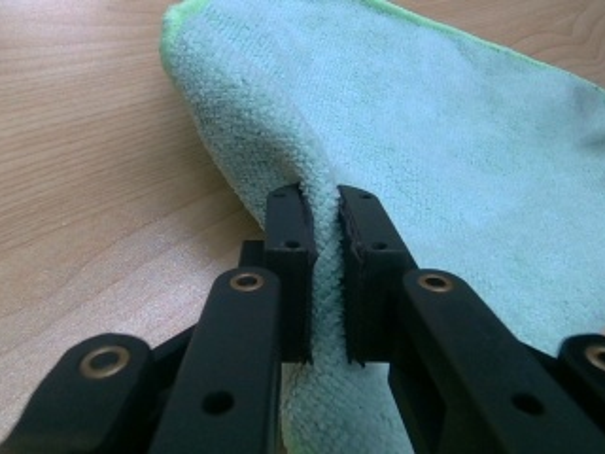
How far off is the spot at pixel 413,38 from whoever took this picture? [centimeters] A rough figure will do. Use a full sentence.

The distance between the lens and the spot at pixel 413,38 is 22 cm.

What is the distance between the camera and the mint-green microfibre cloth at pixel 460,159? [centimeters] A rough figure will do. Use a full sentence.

The image puts the mint-green microfibre cloth at pixel 460,159 at a depth of 19 cm.

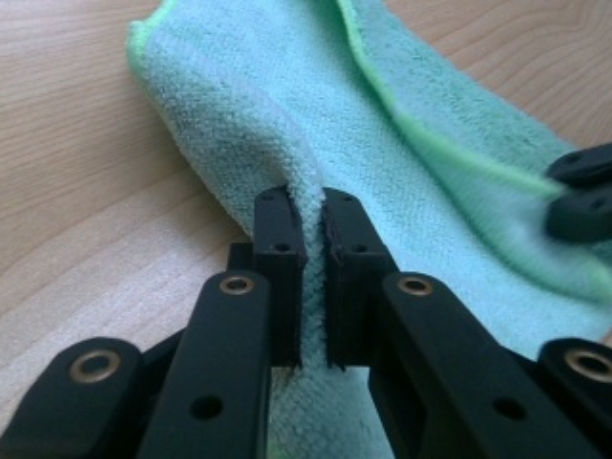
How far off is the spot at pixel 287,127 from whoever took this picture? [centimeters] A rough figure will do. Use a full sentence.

The distance between the lens and the spot at pixel 287,127 is 11 cm.

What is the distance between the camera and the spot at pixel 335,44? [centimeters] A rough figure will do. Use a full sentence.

The image puts the spot at pixel 335,44 at a depth of 19 cm.

